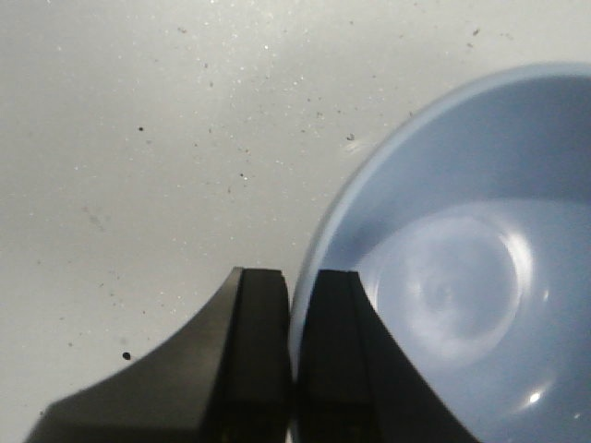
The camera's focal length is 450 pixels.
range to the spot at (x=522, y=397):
0.161 metres.
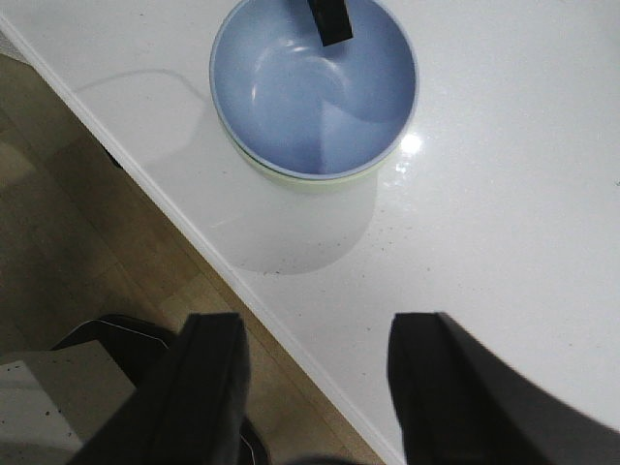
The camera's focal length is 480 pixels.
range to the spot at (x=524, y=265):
0.346 metres.
